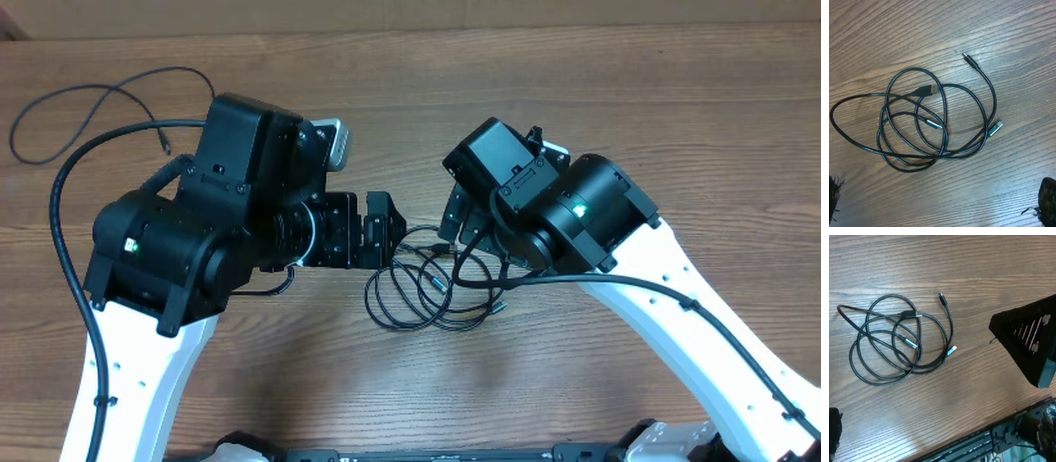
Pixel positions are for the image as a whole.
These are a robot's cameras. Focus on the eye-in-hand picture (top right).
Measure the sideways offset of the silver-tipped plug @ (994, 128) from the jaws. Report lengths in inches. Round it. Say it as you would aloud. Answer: right by three inches
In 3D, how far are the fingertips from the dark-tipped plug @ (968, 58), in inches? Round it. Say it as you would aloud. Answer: ten inches
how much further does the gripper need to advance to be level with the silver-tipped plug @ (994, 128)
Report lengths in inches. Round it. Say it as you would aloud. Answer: nine inches
